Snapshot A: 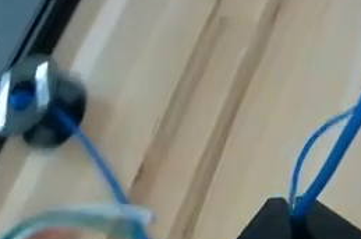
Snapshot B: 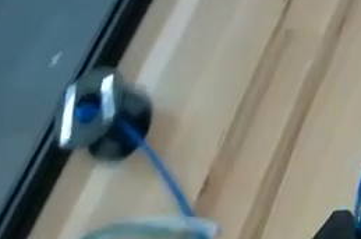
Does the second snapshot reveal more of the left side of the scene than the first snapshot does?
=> yes
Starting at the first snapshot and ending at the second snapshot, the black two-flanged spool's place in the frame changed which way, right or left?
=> right
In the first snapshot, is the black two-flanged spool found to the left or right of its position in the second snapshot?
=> left
